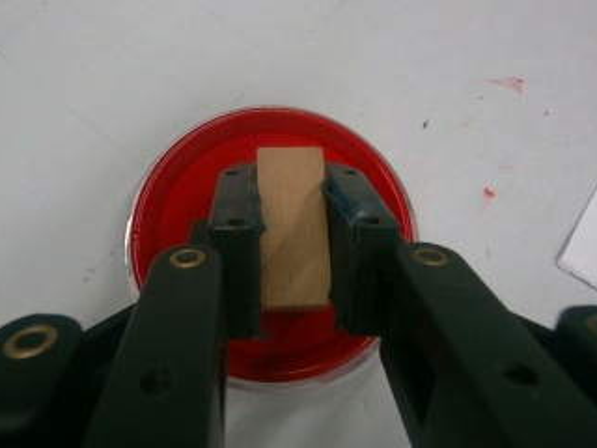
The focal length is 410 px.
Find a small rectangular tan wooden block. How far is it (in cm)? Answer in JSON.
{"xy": [290, 167], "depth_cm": 9.8}
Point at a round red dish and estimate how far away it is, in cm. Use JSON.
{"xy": [303, 350], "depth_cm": 10.2}
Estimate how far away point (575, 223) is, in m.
0.126
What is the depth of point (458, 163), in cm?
13.1
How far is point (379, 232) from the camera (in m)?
0.079
